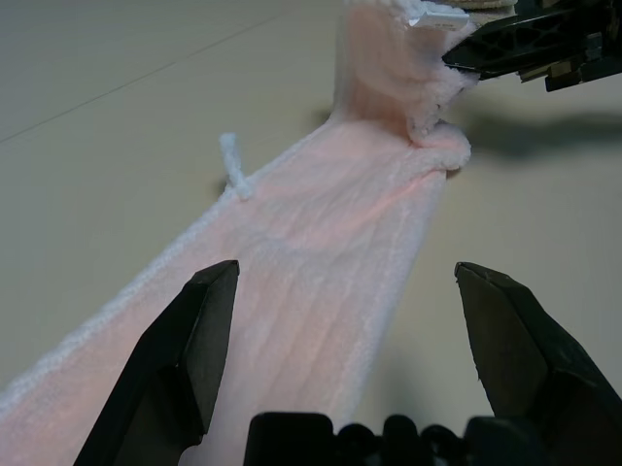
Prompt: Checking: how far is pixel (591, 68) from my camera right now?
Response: 23.4 cm

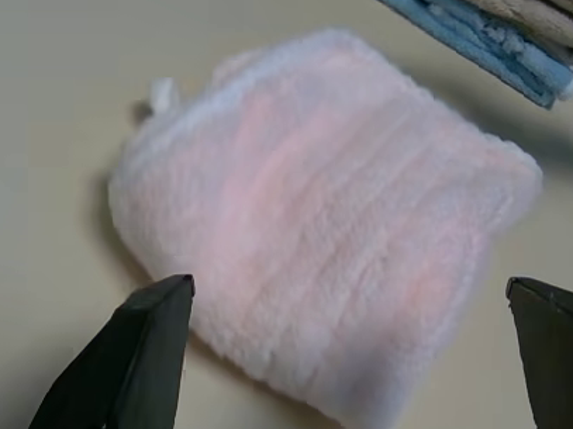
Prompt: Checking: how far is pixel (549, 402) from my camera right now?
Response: 10.0 cm

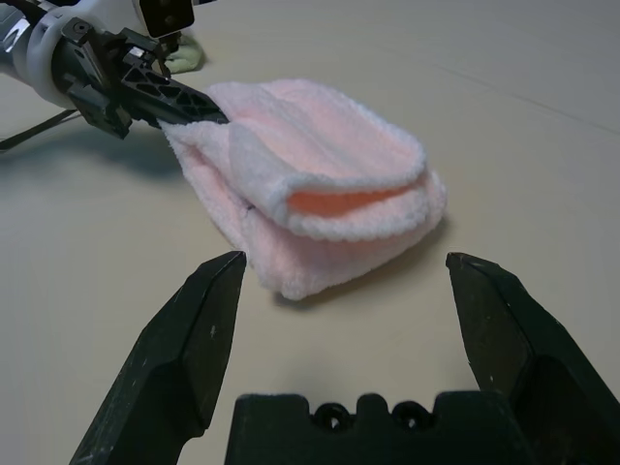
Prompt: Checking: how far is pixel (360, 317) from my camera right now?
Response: 22.2 cm

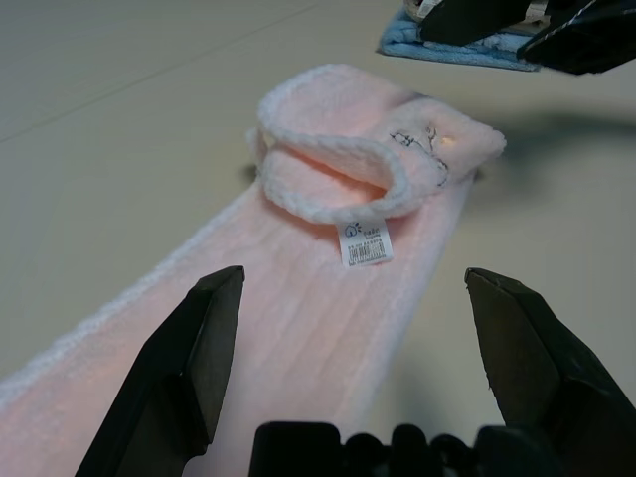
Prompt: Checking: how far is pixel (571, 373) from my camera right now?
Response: 7.1 cm

